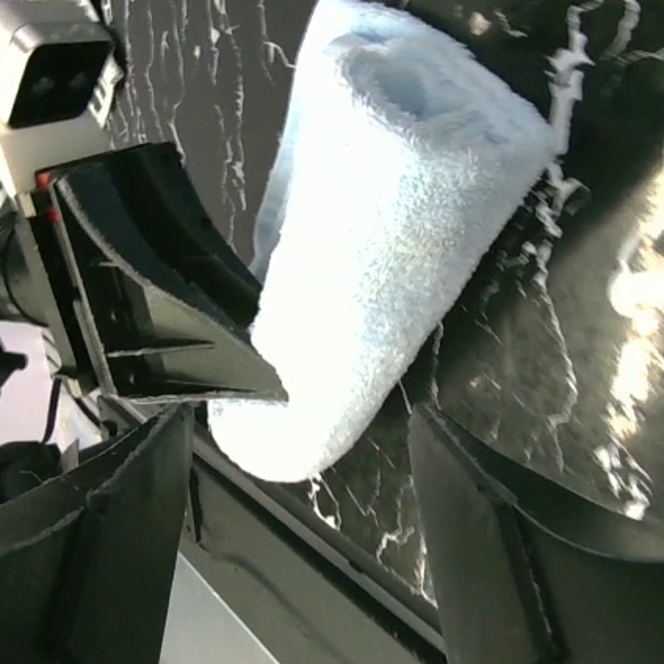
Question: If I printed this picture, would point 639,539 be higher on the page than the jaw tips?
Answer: No.

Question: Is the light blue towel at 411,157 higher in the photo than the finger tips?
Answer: Yes.

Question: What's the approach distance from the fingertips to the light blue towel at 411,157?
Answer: I'd say 0.066 metres.

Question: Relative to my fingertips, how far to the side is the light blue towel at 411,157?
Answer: 0.031 metres to the right.

